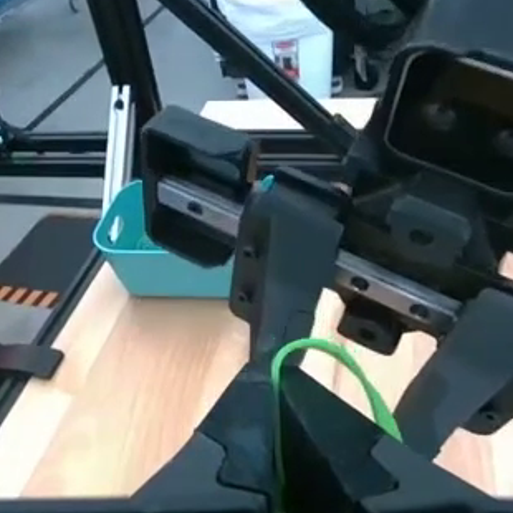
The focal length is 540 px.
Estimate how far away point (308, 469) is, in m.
0.078
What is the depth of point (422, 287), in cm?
16.4
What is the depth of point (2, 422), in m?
0.384
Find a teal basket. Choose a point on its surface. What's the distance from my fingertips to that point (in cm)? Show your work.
Where the fingertips would meet: pixel (275, 386), depth ≈ 10.9 cm
Teal basket: pixel (158, 275), depth ≈ 42.3 cm
Ahead = object depth - fingertip depth = 42.3 - 10.9 = 31.4 cm
Right of the fingertips ≈ -6.2 cm
Down from the fingertips ≈ -3.4 cm
Total distance = √(ahead² + right² + down²) = √(31.4² + (-6.2)² + (-3.4)²) = 32.2 cm
